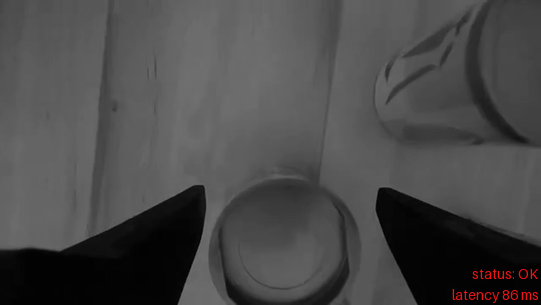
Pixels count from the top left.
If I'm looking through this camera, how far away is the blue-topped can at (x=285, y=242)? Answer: Somewhere near 4 inches.
